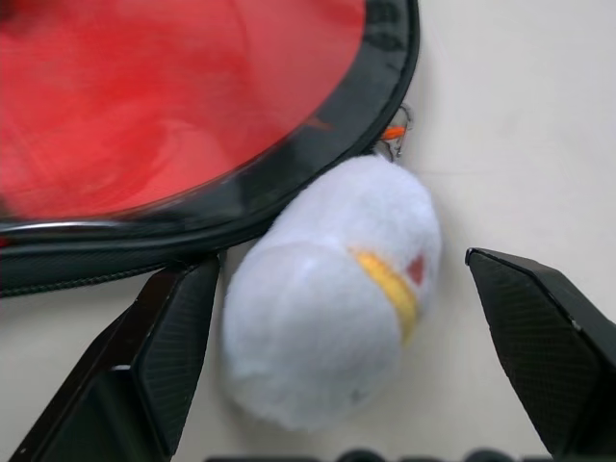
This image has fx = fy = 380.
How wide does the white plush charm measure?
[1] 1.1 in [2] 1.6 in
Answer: [2]
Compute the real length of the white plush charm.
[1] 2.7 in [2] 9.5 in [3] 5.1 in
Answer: [1]
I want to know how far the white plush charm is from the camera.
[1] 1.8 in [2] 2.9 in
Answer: [2]
